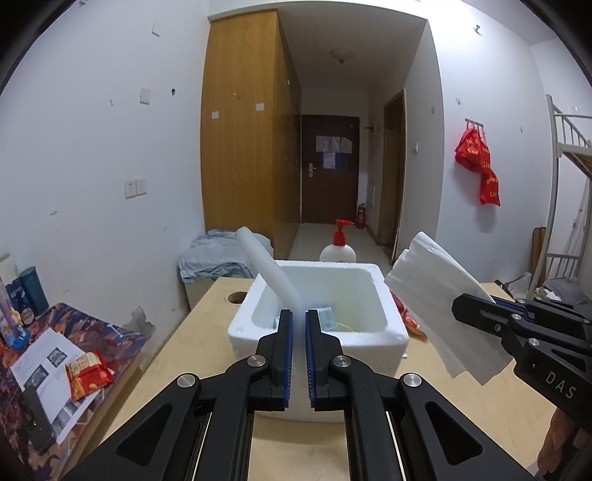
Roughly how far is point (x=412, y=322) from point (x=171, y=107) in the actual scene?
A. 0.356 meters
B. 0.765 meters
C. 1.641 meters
C.
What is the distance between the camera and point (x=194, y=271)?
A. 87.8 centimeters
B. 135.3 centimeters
B.
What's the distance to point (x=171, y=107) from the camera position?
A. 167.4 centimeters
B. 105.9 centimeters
B.
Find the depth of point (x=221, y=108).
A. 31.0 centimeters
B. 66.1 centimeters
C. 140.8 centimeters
C.
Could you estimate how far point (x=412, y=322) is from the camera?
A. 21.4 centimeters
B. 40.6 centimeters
B.
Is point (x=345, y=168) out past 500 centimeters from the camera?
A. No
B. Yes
A.
